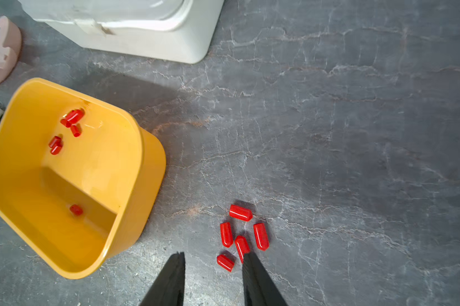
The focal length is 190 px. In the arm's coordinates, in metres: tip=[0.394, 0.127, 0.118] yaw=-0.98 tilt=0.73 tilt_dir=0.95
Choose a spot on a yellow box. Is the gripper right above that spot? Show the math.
Yellow box: at (104, 173)
Going straight down, the gripper lands at: (244, 235)
Error right in the image ≈ -0.197 m
Error up in the image ≈ 0.069 m
Image right, in the arm's axes = (cos(yaw), sin(yaw)) = (cos(-0.98), sin(-0.98)) = (0.557, -0.830)
Image up, in the arm's axes = (-sin(yaw), cos(yaw)) = (0.830, 0.557)
Move = error right · image right + error up · image up = -0.197 · (0.557, -0.830) + 0.069 · (0.830, 0.557) = (-0.052, 0.202) m
New position = tip + move = (0.394, 0.127) + (-0.052, 0.202) = (0.342, 0.329) m
Length of the move = √((-0.052)² + 0.202²) = 0.209 m
Lined up (within 0.02 m)? 0.209 ≥ 0.02, so no
